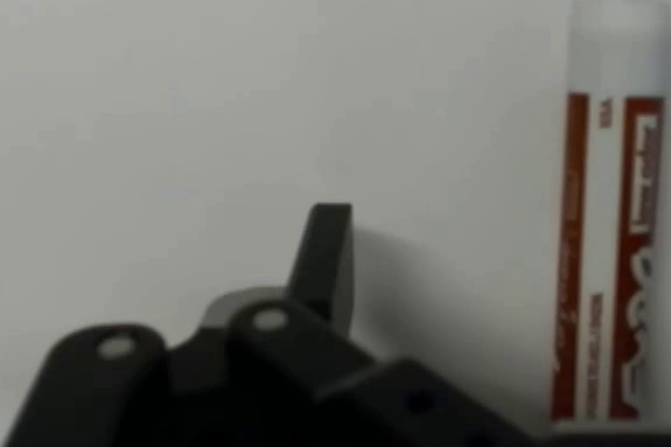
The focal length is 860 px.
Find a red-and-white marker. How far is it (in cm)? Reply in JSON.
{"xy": [621, 27], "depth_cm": 16.0}
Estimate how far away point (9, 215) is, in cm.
17.4
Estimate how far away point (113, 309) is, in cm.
17.5
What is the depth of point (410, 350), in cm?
17.3
